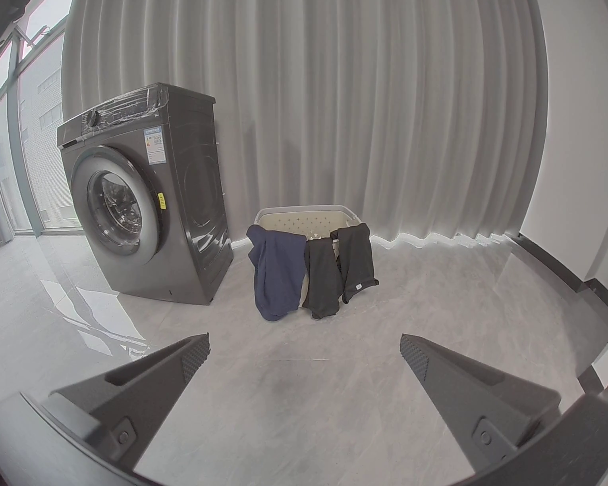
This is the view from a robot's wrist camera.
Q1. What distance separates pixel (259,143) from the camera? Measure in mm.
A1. Estimated at 983 millimeters.

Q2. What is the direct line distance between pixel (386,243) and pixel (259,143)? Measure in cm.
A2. Estimated: 98.1 centimeters.

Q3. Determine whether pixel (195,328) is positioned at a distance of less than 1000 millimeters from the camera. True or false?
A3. True

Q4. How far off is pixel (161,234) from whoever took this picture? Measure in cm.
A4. Maybe 63.3 centimeters.

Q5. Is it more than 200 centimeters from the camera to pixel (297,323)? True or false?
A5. False

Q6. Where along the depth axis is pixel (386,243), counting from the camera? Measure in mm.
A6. Pixel (386,243) sits about 1306 millimeters away.

